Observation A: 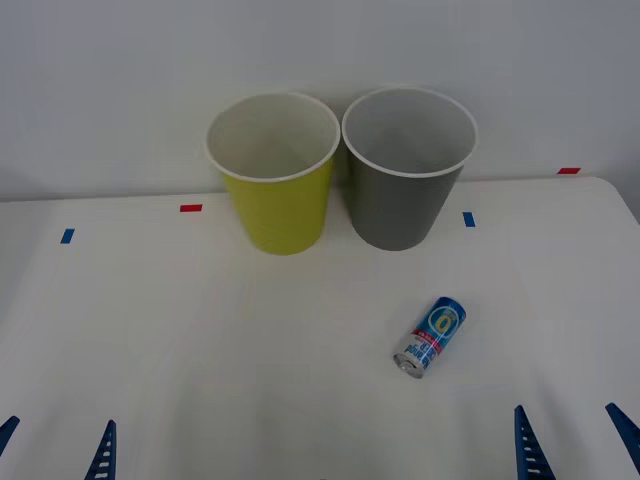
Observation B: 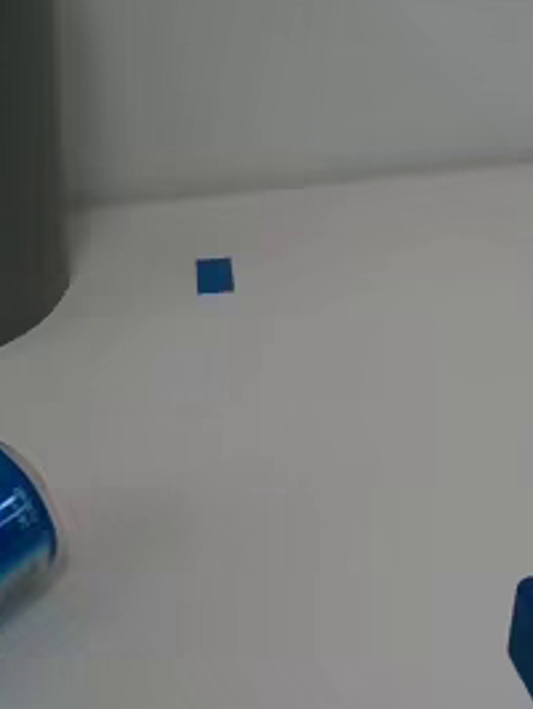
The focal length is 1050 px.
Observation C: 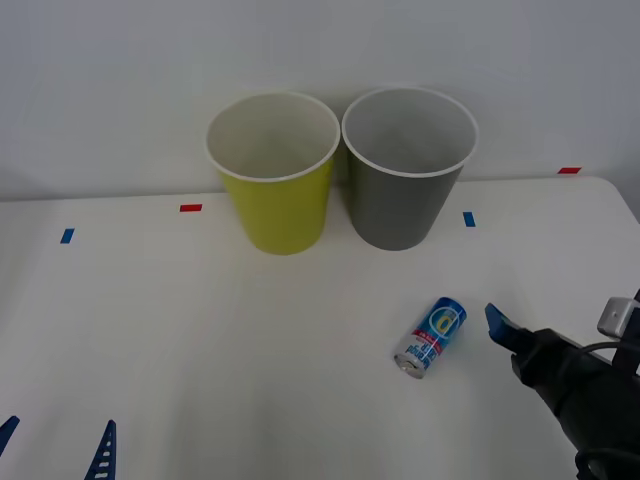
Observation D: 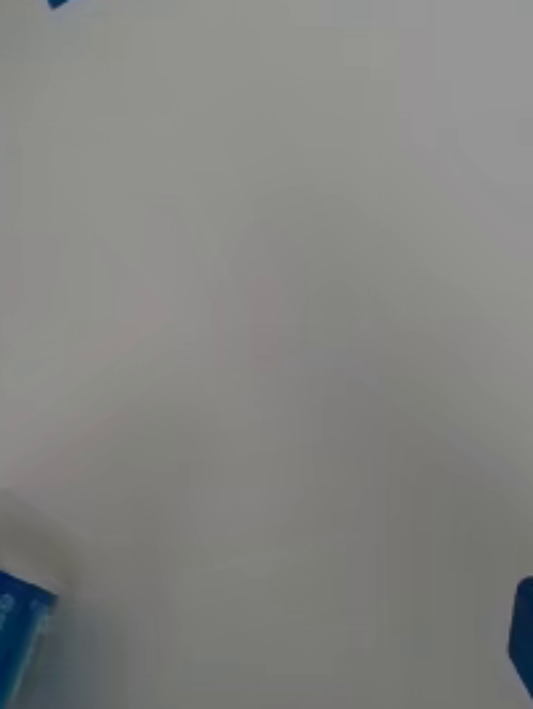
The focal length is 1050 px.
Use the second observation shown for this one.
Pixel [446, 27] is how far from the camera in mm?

611 mm or so.

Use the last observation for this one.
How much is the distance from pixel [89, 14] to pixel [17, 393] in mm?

Around 139 mm.

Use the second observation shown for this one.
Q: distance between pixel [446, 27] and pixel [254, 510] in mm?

Roughly 345 mm in a straight line.

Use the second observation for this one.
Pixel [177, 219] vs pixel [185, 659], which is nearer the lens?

Pixel [185, 659] is closest.

